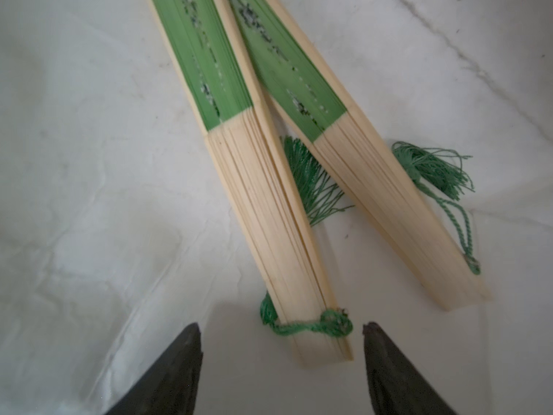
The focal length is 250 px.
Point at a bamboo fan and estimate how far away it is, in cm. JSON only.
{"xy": [242, 140], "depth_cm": 9.7}
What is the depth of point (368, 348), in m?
0.089
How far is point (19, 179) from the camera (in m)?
0.084
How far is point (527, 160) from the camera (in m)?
0.224
